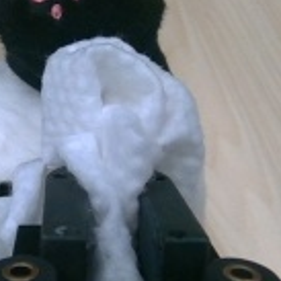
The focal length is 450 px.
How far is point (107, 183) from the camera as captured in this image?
0.092 meters

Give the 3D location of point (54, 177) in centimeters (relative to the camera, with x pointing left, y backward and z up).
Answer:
(1.9, -9.5, -0.8)

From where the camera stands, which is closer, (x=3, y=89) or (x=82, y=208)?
(x=82, y=208)

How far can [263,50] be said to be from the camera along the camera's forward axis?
0.314 m

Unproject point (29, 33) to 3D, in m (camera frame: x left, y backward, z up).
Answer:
(0.031, -0.124, 0.030)

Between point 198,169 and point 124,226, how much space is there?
1.46 inches

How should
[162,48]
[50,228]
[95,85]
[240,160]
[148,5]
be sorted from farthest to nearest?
[162,48] → [240,160] → [148,5] → [95,85] → [50,228]

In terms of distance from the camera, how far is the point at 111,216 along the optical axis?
91 mm

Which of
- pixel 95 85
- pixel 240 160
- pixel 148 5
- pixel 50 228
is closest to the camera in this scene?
pixel 50 228

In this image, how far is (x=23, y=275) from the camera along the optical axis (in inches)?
2.70

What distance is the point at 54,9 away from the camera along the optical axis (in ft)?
0.395

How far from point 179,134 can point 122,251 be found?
0.031 metres

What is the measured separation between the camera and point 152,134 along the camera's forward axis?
0.322 feet

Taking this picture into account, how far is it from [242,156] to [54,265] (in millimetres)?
210

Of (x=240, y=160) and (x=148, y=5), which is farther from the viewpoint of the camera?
(x=240, y=160)

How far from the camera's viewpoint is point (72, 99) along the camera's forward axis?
96 millimetres

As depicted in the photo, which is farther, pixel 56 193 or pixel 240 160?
pixel 240 160

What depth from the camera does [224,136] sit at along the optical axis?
0.903 ft

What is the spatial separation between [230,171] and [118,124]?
0.588 ft

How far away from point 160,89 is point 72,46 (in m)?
0.022

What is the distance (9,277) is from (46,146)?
0.041 meters

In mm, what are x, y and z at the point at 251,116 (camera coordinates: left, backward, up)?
(-65, -286, 14)

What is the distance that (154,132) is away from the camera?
9.9cm
